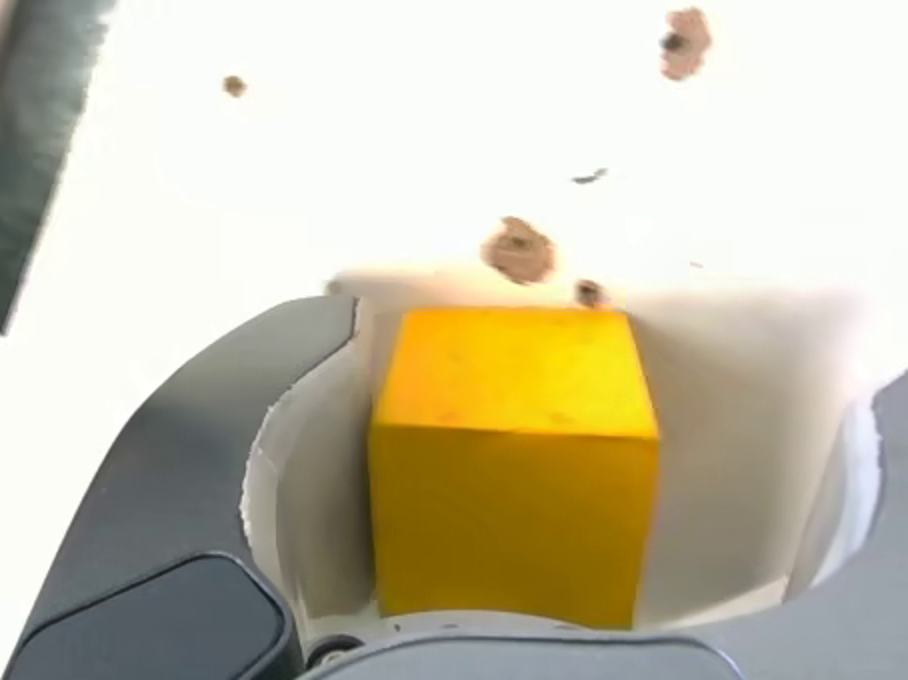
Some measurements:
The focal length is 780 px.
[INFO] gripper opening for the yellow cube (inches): 1.5
